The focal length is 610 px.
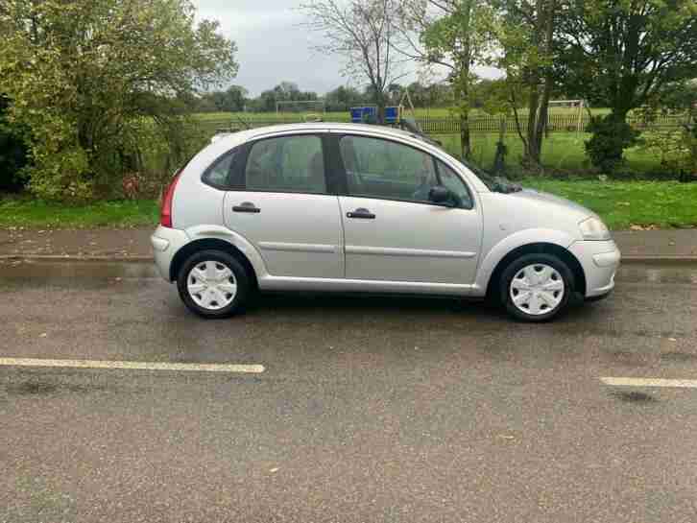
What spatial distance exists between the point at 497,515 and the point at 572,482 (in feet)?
1.65

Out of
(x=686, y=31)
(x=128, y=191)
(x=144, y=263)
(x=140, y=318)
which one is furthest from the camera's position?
(x=686, y=31)

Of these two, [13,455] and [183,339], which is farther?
[183,339]

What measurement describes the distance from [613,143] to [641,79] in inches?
72.2

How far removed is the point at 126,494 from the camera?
2.97m

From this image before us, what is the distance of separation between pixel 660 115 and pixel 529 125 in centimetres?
345

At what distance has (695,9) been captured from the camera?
1295 centimetres

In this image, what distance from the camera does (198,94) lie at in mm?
13148

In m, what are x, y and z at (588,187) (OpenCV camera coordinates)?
(4.72, -1.45, 11.90)

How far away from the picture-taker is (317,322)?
550 cm

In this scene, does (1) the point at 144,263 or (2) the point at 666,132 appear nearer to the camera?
(1) the point at 144,263

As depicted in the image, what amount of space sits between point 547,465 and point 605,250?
8.74ft

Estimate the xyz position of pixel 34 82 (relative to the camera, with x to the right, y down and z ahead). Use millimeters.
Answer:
(-5113, -2919, 9867)

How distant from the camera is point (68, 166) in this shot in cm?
1070

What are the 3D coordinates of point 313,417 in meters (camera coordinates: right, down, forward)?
(-0.21, 0.96, 3.72)

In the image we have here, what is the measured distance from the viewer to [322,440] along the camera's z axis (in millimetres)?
3449

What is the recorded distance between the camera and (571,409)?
379 centimetres

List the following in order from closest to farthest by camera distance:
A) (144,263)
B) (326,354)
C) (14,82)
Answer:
(326,354) < (144,263) < (14,82)

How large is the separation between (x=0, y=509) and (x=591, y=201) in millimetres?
9757

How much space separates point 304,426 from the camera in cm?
361

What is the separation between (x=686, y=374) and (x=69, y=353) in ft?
15.2

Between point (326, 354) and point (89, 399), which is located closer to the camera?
point (89, 399)

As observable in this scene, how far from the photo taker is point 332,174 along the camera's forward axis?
530cm
